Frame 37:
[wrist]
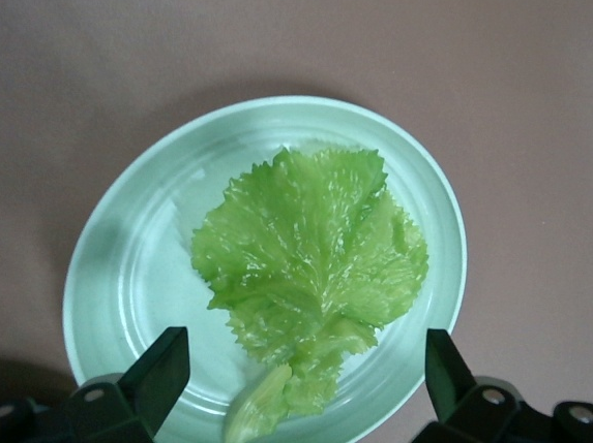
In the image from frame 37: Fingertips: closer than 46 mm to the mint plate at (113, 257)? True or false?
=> False
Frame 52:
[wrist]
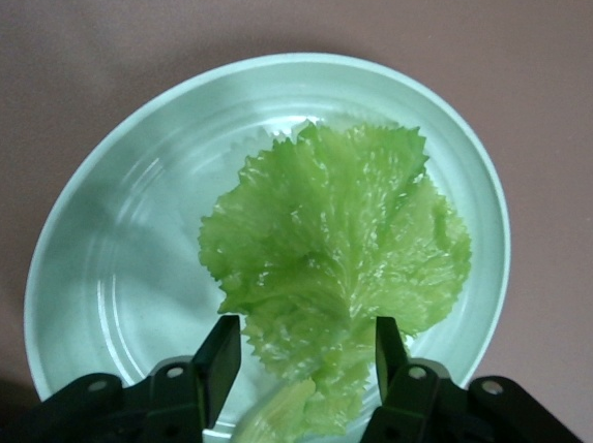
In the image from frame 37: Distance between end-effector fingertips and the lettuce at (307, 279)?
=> 48 mm
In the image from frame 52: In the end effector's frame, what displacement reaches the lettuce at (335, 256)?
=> 12 mm to the right, 40 mm up, 2 mm back
